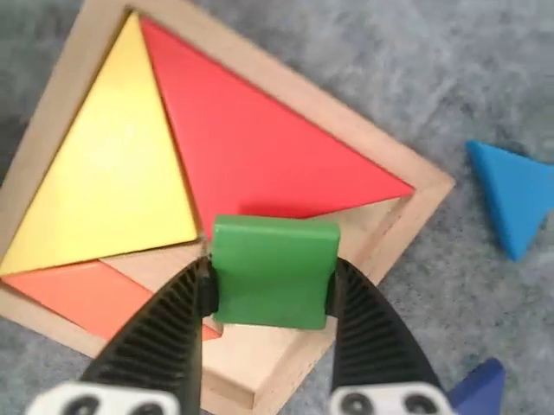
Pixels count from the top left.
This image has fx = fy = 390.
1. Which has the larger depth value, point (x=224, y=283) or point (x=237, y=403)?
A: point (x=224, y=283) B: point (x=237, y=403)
B
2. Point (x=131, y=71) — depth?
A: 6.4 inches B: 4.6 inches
B
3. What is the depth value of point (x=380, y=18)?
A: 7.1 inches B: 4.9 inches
B
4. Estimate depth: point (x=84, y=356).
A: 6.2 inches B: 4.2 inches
A
